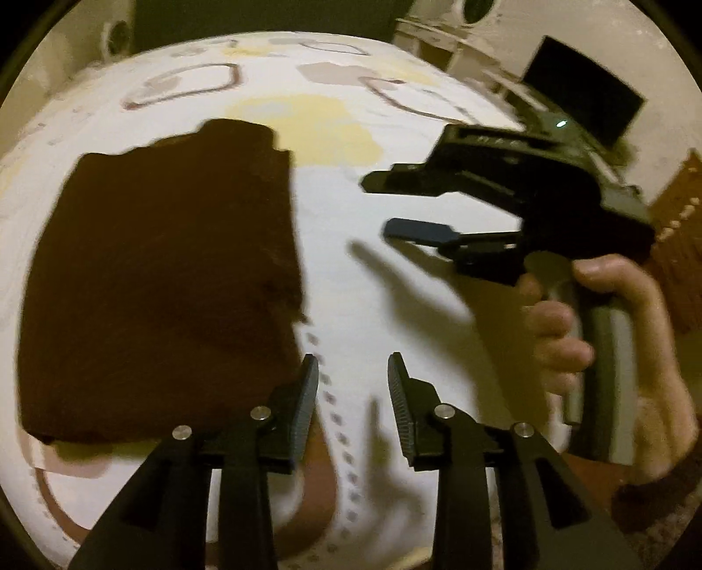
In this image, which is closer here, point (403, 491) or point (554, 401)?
point (403, 491)

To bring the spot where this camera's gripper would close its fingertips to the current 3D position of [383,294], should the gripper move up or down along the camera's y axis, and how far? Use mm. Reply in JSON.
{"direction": "up", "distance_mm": 34}

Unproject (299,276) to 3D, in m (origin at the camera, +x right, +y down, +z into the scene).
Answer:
(-0.034, -0.011, 0.169)

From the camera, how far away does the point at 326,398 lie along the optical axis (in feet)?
0.474

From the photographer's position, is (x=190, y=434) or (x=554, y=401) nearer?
(x=190, y=434)

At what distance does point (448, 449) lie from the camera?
0.066 m

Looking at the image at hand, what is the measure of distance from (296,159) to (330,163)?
3.5 centimetres

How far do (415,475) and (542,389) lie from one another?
131 millimetres

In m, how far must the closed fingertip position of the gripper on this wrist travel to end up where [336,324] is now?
0.043

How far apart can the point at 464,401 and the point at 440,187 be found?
13.7 centimetres

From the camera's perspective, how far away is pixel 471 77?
1361 millimetres

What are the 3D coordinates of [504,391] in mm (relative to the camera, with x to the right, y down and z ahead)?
(113, 74, 169)

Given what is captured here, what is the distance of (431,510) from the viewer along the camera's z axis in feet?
0.393

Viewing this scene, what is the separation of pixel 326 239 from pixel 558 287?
15.9cm

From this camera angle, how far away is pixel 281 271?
6.30 inches

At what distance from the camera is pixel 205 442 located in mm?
66

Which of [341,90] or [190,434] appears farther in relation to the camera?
[341,90]

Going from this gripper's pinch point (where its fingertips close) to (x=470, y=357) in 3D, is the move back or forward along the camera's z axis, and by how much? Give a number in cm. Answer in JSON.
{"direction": "forward", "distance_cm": 4.8}

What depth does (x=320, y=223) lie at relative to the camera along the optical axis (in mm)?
207

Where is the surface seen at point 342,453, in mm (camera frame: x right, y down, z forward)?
(-6, 89, 130)

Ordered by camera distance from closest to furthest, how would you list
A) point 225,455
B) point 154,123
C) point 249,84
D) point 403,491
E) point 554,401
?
point 225,455 → point 403,491 → point 554,401 → point 154,123 → point 249,84

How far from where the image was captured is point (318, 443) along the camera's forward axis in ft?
0.417

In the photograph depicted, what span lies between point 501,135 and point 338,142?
8.80 inches

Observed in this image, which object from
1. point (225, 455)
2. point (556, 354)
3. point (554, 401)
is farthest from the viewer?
point (554, 401)

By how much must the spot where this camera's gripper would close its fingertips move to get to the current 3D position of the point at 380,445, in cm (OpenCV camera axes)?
(1.6, 5.3, 0.6)

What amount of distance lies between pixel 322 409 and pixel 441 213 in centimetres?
20.8

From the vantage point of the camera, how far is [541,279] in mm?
95
